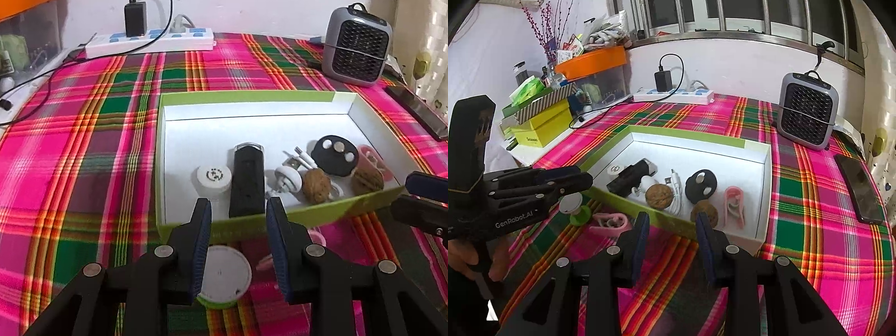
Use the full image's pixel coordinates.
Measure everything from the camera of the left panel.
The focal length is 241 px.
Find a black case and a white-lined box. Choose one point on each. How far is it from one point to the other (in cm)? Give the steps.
Black case: pixel (247, 181), depth ~ 17.9 cm
White-lined box: pixel (341, 205), depth ~ 16.0 cm
Difference across the image ~ 7.1 cm
Depth difference = 17.9 - 16.0 = 1.9 cm
Distance = sqrt(difference across the image**2 + depth difference**2) = sqrt(7.1**2 + 1.9**2) = 7.3 cm
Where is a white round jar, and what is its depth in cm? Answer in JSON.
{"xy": [214, 178], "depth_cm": 18.1}
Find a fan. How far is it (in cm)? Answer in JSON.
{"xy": [357, 52], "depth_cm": 34.8}
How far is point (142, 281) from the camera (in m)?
0.062
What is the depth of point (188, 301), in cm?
6.6
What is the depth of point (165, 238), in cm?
14.0
